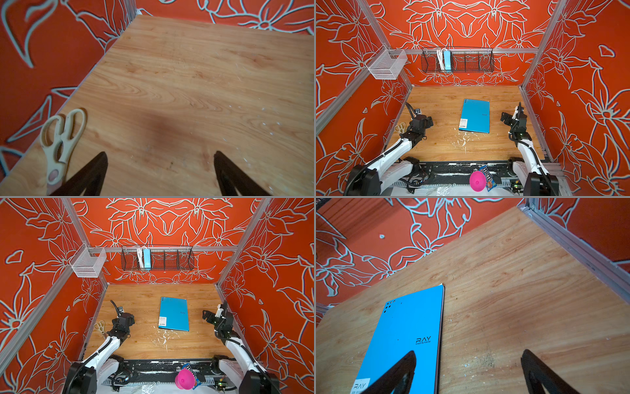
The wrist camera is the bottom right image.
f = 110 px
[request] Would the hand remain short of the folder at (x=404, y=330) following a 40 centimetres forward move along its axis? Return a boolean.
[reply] false
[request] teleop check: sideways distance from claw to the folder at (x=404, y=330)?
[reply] left 17.8 centimetres
